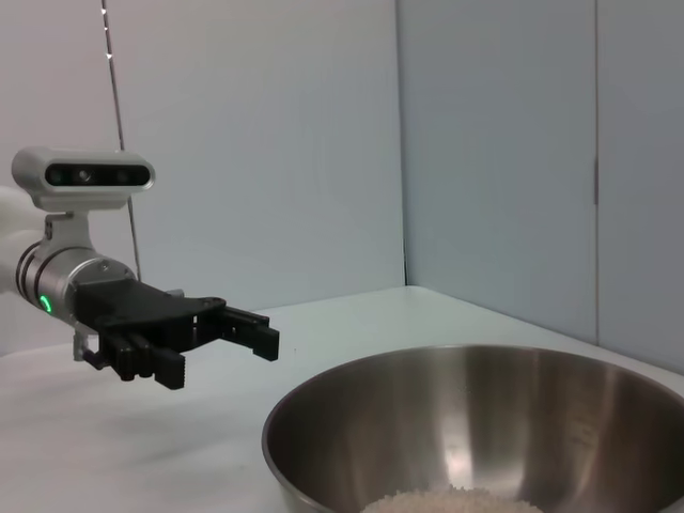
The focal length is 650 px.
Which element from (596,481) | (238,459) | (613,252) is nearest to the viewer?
(596,481)

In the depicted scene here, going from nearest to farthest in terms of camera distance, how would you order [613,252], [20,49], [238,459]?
[238,459] < [613,252] < [20,49]

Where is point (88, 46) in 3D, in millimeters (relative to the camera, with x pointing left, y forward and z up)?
(312, 783, 253)

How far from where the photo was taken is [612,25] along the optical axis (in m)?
0.621

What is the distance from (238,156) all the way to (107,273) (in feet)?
1.441

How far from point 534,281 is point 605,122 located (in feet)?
0.690

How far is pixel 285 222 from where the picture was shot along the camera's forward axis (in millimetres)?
932

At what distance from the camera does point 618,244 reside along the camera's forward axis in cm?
65.6

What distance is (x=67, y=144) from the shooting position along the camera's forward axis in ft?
2.595

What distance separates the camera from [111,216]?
32.55 inches

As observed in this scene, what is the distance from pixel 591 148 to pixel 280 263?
1.499ft

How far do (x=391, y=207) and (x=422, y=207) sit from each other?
0.174 feet

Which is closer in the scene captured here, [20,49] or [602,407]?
[602,407]

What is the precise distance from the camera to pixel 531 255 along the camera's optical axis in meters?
0.775

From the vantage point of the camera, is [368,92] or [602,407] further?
[368,92]

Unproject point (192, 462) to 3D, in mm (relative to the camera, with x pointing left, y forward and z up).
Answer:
(120, 499, -156)

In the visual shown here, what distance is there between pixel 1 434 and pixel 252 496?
268mm

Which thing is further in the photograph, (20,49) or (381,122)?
(381,122)

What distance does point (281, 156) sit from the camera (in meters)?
0.912

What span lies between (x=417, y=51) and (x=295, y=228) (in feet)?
1.002

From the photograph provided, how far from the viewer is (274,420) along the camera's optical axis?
0.345 metres

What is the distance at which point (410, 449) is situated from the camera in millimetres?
412

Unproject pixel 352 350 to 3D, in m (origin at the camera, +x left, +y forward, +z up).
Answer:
(-0.003, 0.743, -0.106)
